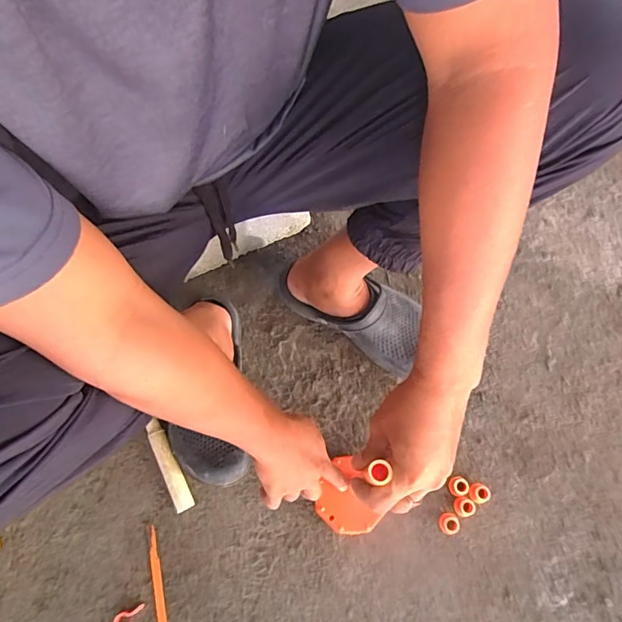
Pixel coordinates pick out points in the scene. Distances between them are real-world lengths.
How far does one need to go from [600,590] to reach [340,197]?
0.632 metres

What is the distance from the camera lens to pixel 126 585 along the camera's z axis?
62.4 cm

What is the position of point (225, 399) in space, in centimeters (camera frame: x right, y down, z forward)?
(-7.5, 7.8, 40.1)

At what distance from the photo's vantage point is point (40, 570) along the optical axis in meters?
0.632

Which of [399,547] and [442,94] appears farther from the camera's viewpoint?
[399,547]

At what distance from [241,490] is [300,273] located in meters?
0.336

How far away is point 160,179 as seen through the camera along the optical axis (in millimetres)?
324

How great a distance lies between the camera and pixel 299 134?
44.2cm

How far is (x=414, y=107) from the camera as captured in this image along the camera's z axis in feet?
1.239

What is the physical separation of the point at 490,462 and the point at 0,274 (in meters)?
0.667

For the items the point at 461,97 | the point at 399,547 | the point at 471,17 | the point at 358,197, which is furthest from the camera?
the point at 399,547

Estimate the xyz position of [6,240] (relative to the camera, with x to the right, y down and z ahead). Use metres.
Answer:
(-0.153, -0.035, 0.228)

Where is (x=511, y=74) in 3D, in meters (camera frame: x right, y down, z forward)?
(0.117, -0.138, 0.264)

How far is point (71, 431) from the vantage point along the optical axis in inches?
13.18

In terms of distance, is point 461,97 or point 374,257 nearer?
point 461,97

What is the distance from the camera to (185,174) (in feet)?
1.101

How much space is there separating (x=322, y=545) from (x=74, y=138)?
1.965ft

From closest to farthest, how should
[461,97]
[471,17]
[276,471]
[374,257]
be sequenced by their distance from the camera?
1. [471,17]
2. [461,97]
3. [276,471]
4. [374,257]

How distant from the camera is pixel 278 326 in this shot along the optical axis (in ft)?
2.509

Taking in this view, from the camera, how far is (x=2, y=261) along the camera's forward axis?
232 millimetres

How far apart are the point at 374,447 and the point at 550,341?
467mm

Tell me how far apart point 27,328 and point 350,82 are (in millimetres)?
324

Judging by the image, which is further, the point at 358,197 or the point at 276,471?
the point at 276,471
